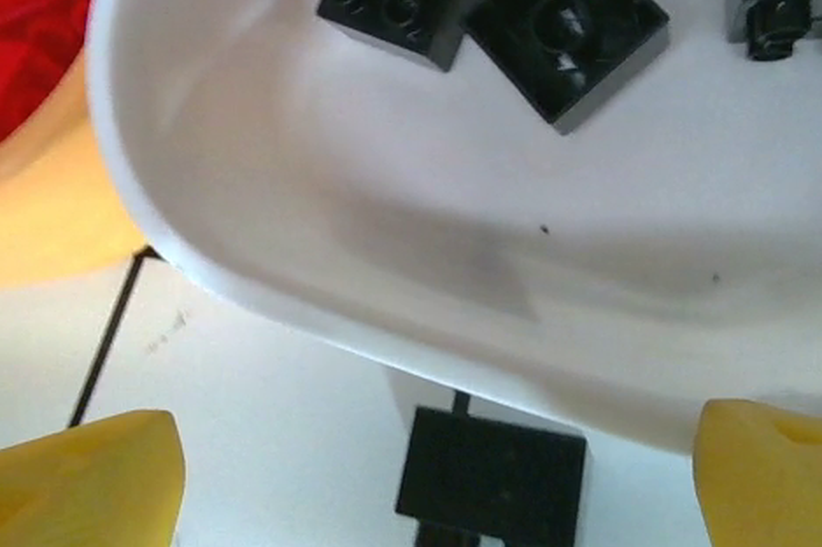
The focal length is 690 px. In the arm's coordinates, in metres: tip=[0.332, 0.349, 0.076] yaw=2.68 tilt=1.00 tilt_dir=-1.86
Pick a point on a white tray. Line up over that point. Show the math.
White tray: pixel (765, 227)
Going straight down, the gripper lands at: (481, 474)
Offset right in the picture: about 0.060 m
Offset up in the picture: about 0.049 m
Picture right, in the arm's axes = (cos(yaw), sin(yaw)) = (cos(2.68), sin(2.68)) = (-0.895, 0.445)
Picture up, in the arm's axes = (-sin(yaw), cos(yaw)) = (-0.445, -0.895)
Move = offset right * picture right + offset up * picture up = 0.060 * (-0.895, 0.445) + 0.049 * (-0.445, -0.895) = (-0.076, -0.017) m
Goal = tip + move = (0.332, 0.349) + (-0.076, -0.017) = (0.256, 0.332) m
Distance to move = sqrt((-0.076)^2 + (-0.017)^2) = 0.078 m
Lined up to begin with (within 0.02 m)? 0.078 >= 0.02, so no
